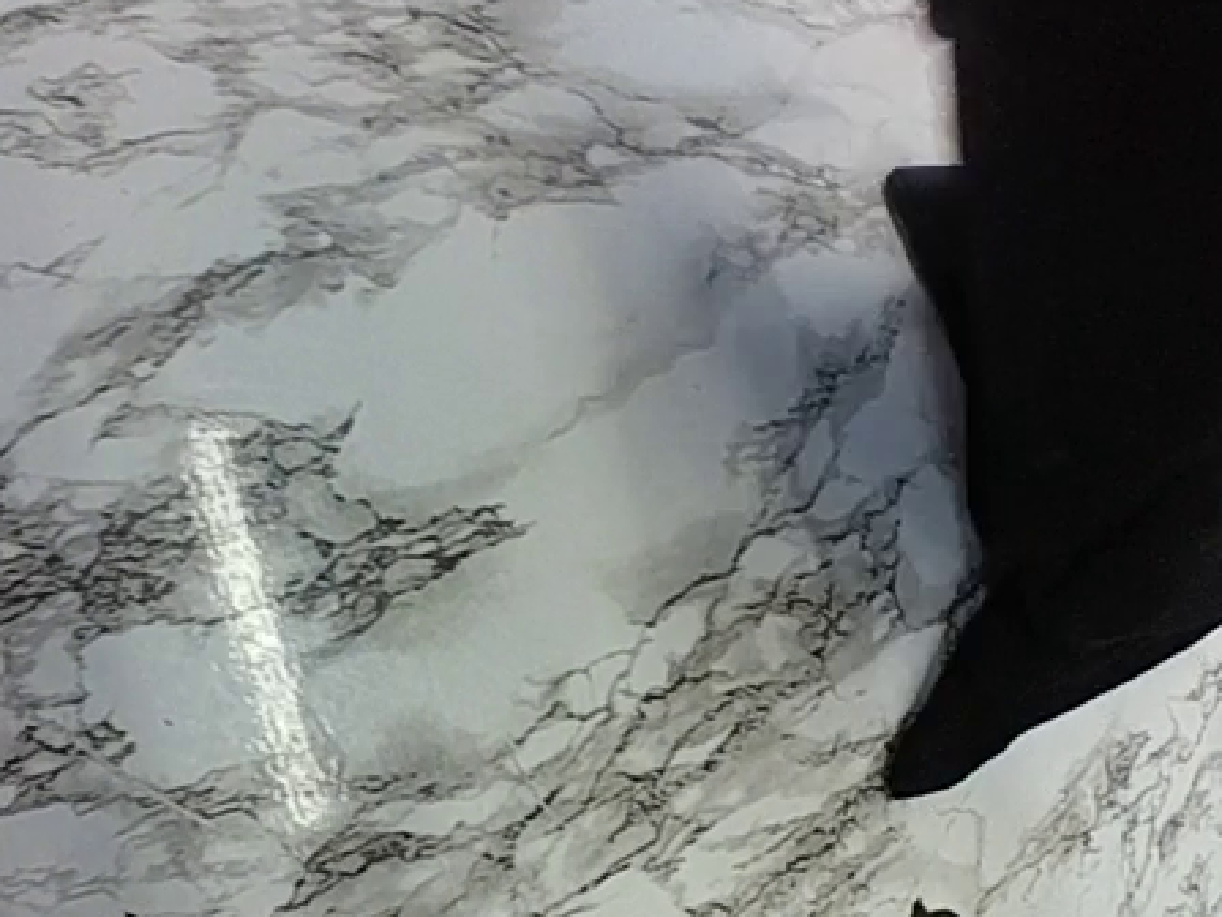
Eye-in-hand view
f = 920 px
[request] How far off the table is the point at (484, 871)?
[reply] 0.0 centimeters.
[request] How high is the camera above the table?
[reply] 23.8 centimeters.
